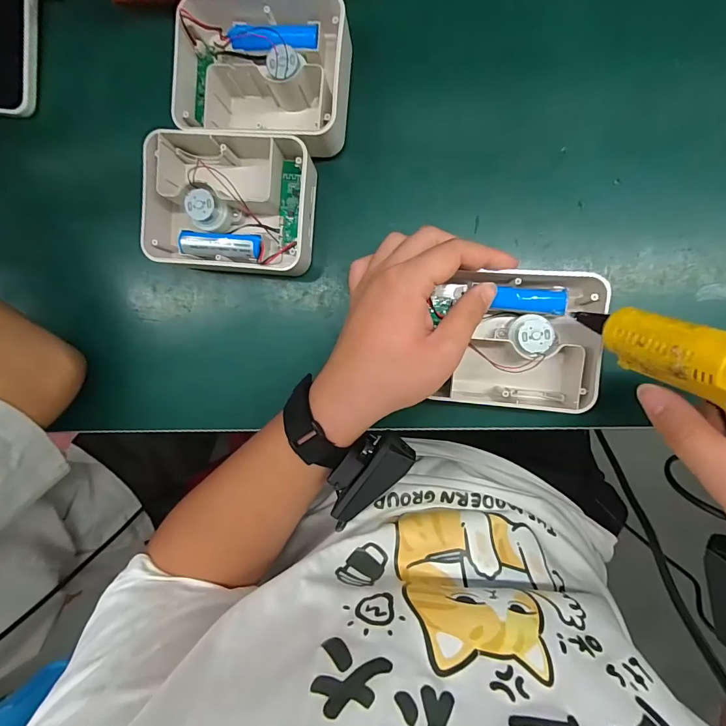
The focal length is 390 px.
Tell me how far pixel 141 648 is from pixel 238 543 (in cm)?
8.3

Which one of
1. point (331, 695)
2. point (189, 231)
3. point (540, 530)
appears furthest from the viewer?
point (540, 530)

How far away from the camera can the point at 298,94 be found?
0.293m

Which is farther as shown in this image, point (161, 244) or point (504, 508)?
point (504, 508)

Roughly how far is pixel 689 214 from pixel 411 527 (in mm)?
334

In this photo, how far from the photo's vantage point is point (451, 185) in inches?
12.41

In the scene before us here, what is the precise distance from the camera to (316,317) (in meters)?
0.333

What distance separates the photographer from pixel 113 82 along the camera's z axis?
33.7 cm

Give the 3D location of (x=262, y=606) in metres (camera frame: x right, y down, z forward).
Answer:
(-0.070, 0.171, 0.272)

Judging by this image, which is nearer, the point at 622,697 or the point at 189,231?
the point at 622,697

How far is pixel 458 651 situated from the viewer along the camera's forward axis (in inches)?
9.34

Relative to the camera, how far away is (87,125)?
0.363 metres

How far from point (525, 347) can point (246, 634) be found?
26.9 centimetres

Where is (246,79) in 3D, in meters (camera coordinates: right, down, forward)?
(-0.090, -0.218, 0.298)

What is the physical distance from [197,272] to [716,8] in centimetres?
44.5

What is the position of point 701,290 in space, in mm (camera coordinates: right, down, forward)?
(260, -55, 298)

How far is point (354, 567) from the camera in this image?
323mm

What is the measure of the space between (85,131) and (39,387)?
0.247 meters

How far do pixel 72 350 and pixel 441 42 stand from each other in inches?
15.31

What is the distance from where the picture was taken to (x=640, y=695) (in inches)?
8.89

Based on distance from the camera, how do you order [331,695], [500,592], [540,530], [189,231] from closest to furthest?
[331,695]
[500,592]
[189,231]
[540,530]

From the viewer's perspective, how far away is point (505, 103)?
11.79 inches

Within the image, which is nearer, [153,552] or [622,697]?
[622,697]
